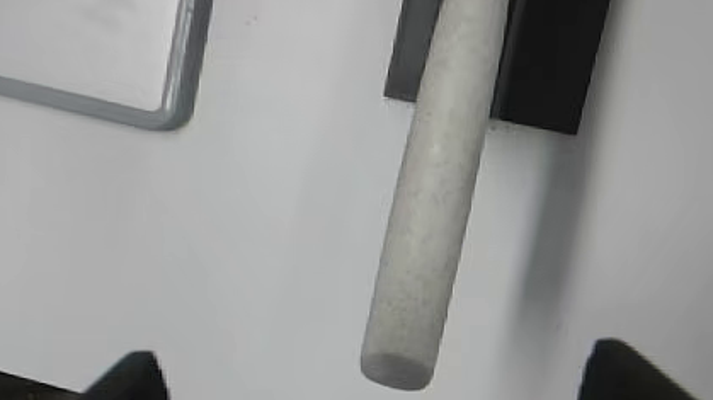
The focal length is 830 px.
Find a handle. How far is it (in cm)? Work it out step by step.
Position in the image: (434, 193)
Edge pixels: (414, 116), (484, 131)
Span in the image = sqrt((484 - 414)^2 + (131 - 116)^2) = 72 px
Physical span ≈ 1.7 cm
Distance from the camera = focal length * physical span / span in the image = 830 * 1.7 / 72 = 19.6 cm
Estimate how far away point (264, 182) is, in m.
0.356
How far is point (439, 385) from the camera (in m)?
0.357
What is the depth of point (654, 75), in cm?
32.5
